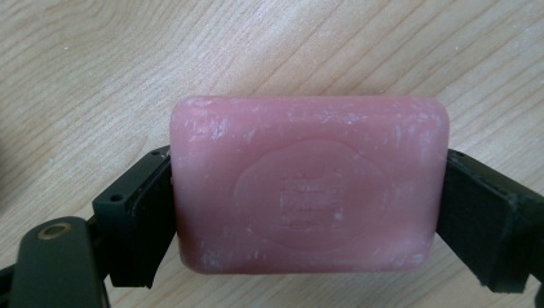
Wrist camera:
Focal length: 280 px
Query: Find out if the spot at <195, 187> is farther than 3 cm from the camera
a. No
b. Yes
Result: b
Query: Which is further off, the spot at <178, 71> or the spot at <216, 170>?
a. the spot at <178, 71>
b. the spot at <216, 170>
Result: a
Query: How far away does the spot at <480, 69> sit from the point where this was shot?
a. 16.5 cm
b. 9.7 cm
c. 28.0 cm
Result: b
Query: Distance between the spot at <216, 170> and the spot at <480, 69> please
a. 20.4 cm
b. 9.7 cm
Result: b
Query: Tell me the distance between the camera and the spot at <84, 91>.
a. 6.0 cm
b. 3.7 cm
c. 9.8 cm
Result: c
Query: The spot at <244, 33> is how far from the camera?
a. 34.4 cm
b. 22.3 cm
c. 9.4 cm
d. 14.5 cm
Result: c
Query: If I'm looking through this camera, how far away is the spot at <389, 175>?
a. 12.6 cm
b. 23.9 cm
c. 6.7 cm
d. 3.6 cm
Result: c
